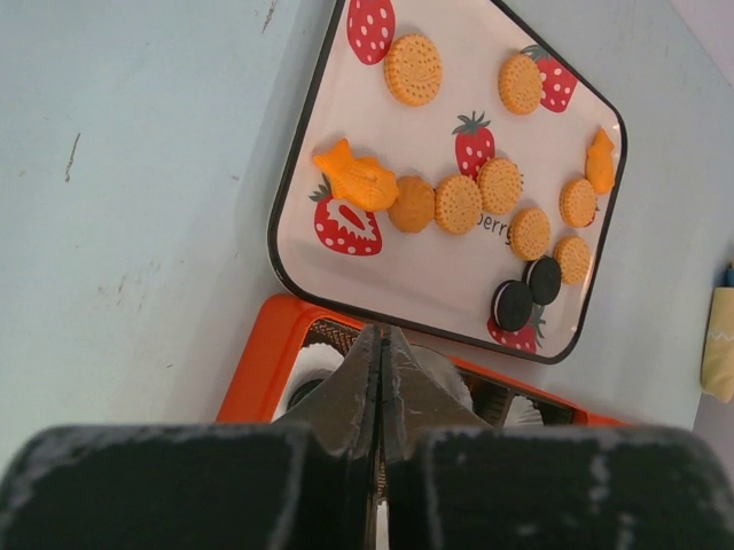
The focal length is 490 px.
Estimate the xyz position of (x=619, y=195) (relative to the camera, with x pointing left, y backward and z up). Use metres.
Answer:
(-0.281, -0.533, 0.088)

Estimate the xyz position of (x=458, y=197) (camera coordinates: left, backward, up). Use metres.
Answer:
(-0.071, -0.382, 0.060)

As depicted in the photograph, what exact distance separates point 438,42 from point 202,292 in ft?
0.82

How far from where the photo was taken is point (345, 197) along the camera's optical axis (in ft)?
1.07

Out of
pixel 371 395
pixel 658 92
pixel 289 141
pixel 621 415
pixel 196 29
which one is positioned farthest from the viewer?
pixel 621 415

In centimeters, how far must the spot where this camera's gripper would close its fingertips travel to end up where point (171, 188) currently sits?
18.5

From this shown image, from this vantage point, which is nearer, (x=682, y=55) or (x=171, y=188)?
(x=171, y=188)

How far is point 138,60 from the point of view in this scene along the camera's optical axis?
26.2 centimetres

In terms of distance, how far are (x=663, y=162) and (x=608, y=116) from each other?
14.7 centimetres

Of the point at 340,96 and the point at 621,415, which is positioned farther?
the point at 621,415

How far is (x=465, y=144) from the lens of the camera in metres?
0.39

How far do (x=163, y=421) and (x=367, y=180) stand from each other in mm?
194

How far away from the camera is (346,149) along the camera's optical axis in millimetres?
325

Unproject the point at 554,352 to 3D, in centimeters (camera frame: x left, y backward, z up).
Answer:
(-18.8, -48.5, -7.8)

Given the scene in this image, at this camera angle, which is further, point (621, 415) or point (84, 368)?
point (621, 415)

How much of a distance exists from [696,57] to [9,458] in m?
0.77

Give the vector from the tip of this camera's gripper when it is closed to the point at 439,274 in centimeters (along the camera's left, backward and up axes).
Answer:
(-5.5, -24.8, 1.9)

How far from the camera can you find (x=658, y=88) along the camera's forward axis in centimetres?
54.8

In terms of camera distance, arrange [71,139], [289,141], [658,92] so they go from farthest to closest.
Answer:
[658,92] > [289,141] > [71,139]

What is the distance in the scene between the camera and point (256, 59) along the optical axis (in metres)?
0.30

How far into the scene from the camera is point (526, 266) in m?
0.45

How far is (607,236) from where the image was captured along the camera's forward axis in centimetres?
50.3

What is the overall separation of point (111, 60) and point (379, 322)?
0.23 m

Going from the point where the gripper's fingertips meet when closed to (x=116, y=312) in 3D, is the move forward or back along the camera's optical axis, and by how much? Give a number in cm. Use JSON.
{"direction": "forward", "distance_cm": 12.3}

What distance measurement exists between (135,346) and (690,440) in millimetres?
292

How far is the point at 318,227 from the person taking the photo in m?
0.33

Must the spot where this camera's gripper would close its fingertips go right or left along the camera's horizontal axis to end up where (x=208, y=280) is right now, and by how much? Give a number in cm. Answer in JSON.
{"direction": "left", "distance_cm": 9.9}
